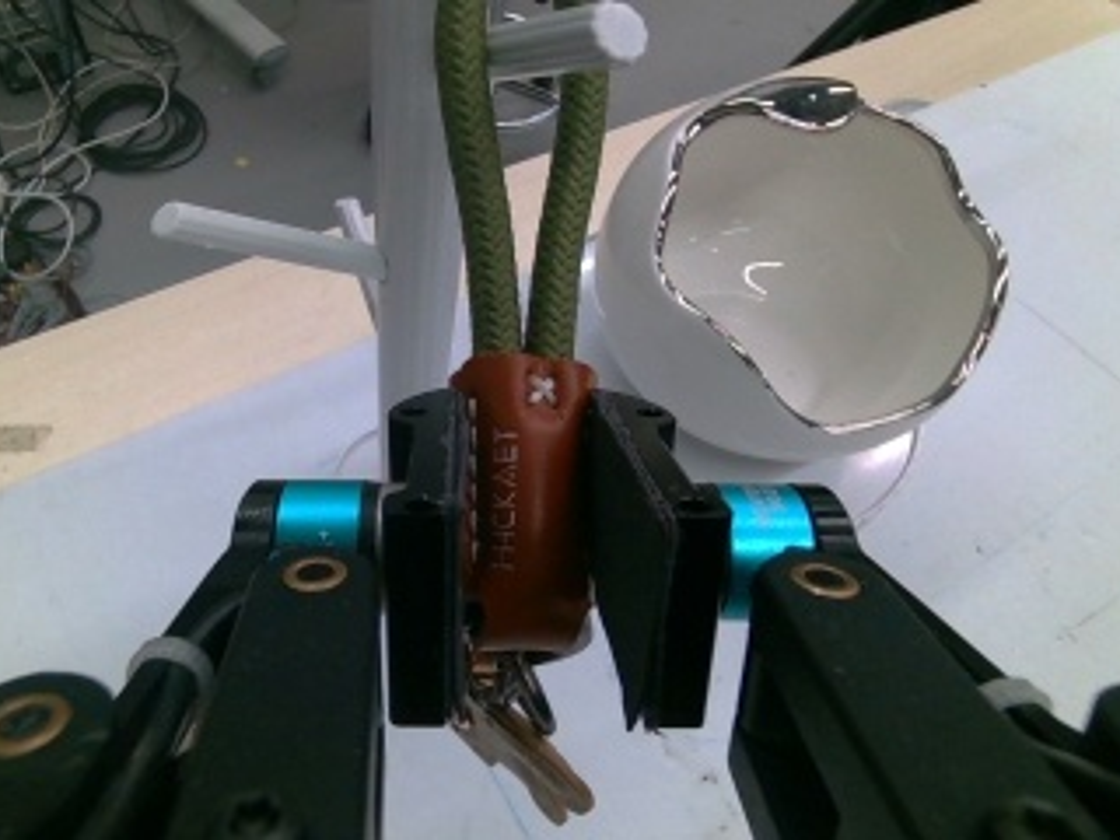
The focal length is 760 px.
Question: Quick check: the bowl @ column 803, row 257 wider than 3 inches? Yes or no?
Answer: yes

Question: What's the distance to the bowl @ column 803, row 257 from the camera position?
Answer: roughly 12.1 inches

